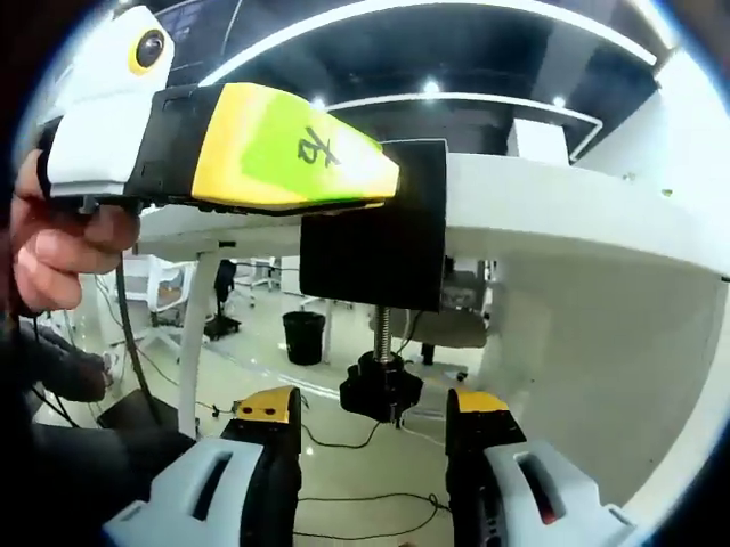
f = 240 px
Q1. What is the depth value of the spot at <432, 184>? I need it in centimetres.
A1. 6.4 centimetres

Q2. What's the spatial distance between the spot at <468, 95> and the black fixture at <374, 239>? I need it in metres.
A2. 3.253 metres

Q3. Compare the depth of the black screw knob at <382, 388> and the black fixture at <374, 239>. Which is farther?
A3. The black screw knob

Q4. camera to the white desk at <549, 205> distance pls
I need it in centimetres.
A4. 5.5 centimetres

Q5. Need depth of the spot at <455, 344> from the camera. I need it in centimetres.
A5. 87.5 centimetres

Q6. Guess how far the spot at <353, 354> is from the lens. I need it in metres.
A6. 1.528 metres

